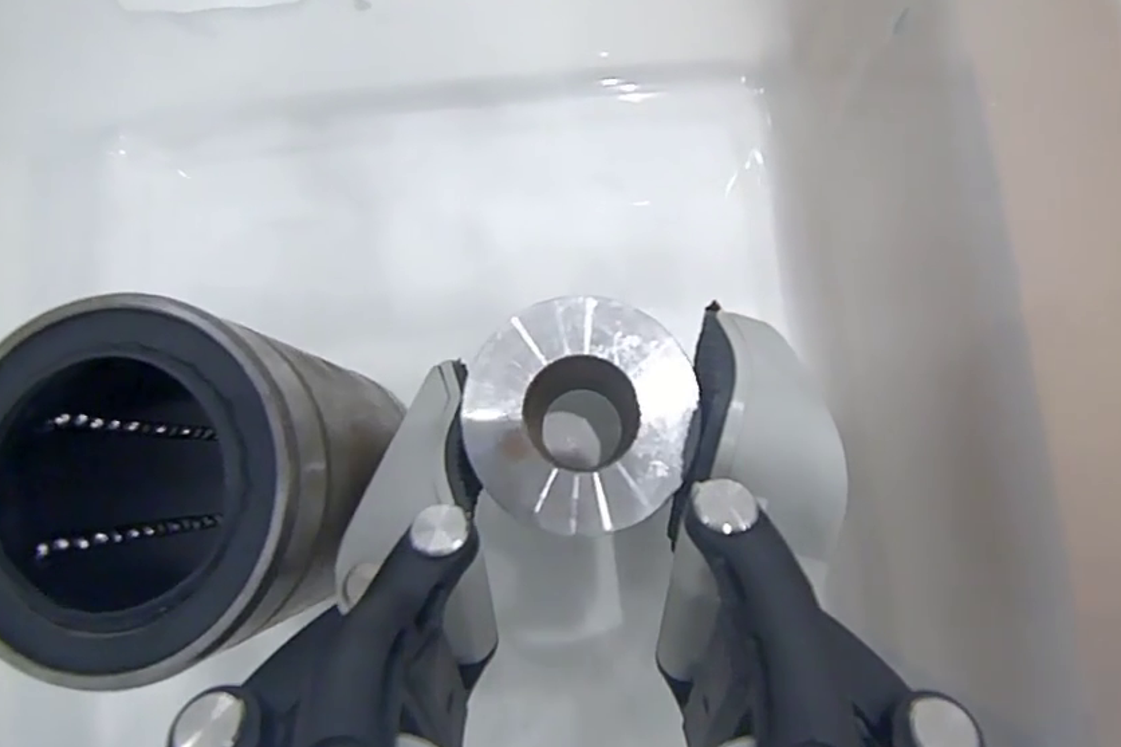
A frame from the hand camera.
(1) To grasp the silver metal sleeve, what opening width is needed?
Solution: Roughly 0.037 metres
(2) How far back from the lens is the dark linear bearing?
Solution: Roughly 0.102 metres
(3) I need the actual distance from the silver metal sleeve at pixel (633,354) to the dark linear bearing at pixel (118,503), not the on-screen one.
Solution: Roughly 0.085 metres
